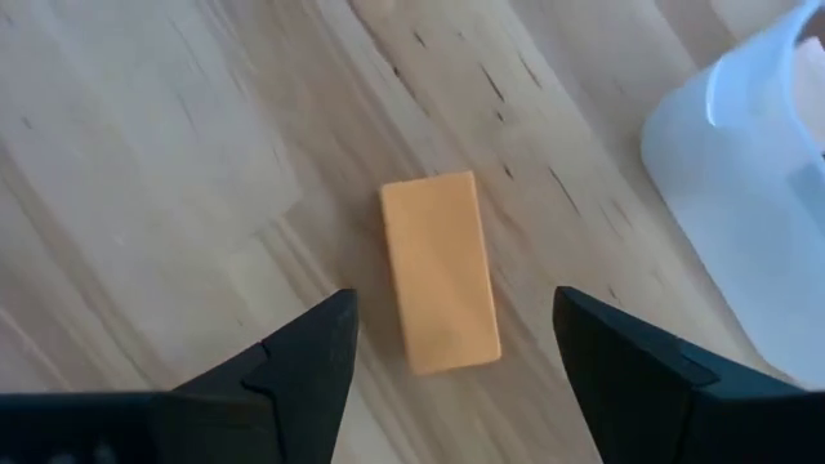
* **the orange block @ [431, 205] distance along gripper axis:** 3 centimetres.
